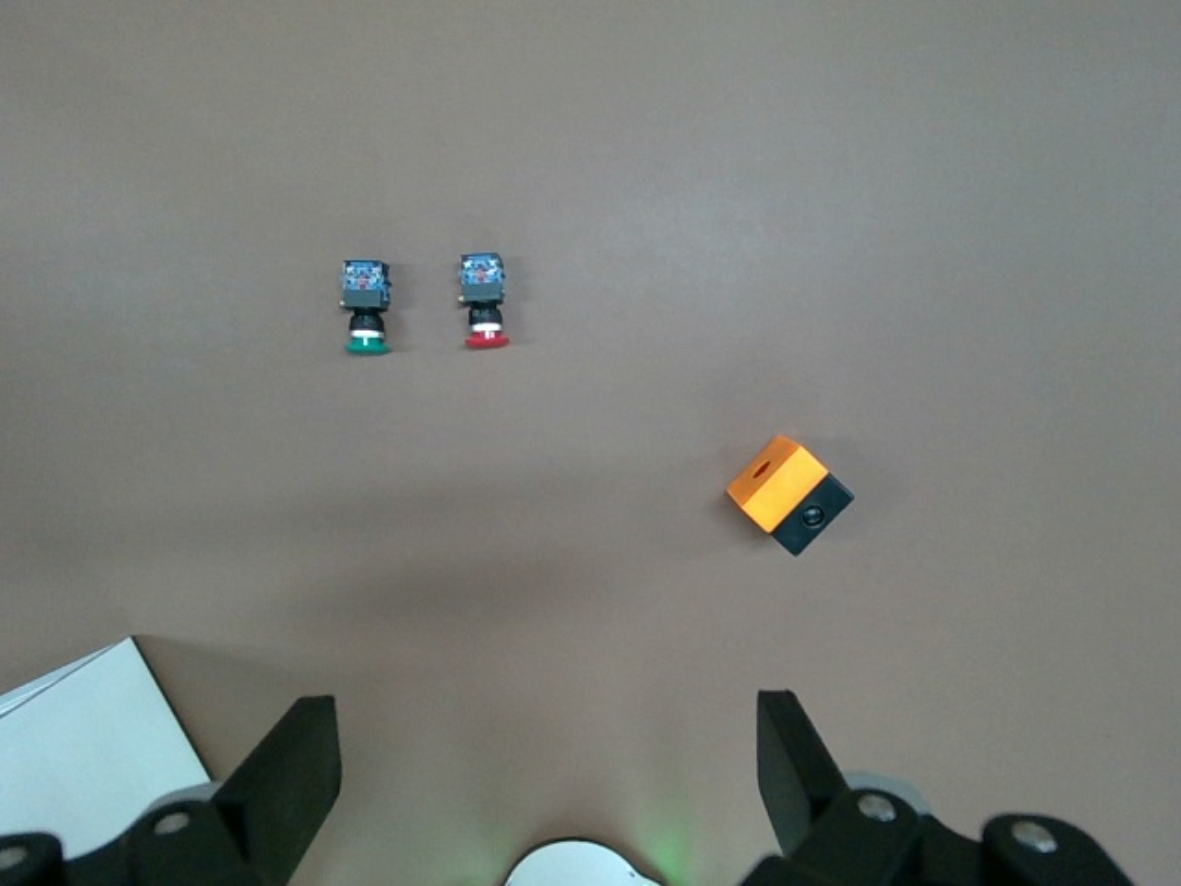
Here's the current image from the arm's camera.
[request] need width of the orange block
Give it in centimetres. A rough figure will do.
[reply] Roughly 7 centimeters
[request] please estimate depth for the orange block
Give it in centimetres. A rough figure will do.
[reply] Roughly 59 centimeters
